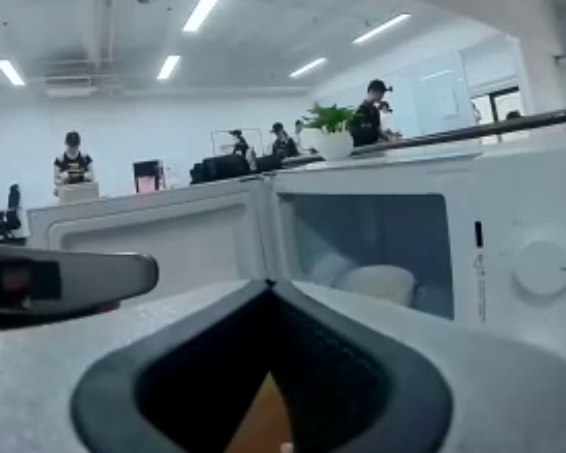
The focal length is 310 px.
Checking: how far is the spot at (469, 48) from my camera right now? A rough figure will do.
3.8 m.
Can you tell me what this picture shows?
A gripper's-eye view of an open white microwave with a pale dish inside, in a bright room where several people in dark clothes and caps stand in the background near a potted plant.
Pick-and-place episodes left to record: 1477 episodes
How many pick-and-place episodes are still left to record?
There are 1477 episodes left to record.
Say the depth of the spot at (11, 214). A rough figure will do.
4.3 m.
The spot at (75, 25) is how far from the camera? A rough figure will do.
3.1 m.
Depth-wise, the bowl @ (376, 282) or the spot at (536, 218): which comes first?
The spot at (536, 218).
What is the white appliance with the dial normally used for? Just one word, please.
Heating
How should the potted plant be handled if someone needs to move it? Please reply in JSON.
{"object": "potted plant", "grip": "hold the white pot, not the leaves", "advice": "keep it upright and move it slowly so that it doesn't tip"}
